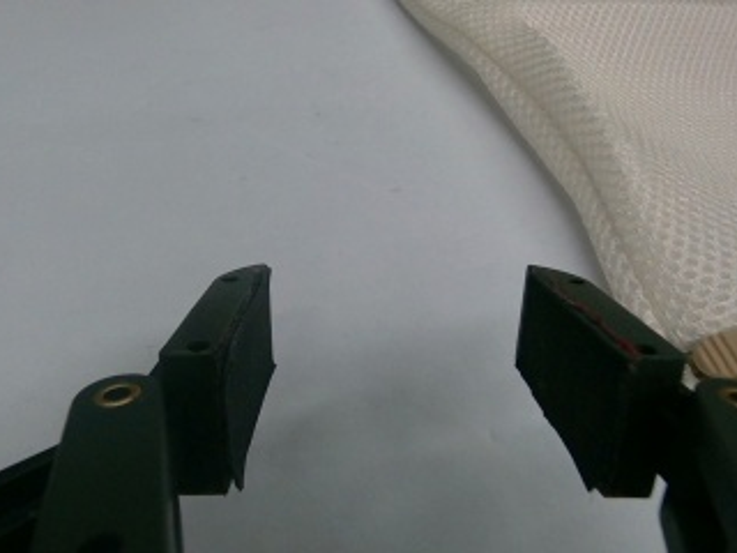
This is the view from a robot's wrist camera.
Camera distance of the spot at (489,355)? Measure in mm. roughly 135mm
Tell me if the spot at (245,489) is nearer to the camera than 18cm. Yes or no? yes
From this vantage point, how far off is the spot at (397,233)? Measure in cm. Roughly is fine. roughly 16cm
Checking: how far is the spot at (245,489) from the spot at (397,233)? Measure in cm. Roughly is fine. roughly 9cm
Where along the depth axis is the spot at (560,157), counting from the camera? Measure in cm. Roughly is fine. roughly 17cm
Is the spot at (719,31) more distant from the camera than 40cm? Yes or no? no
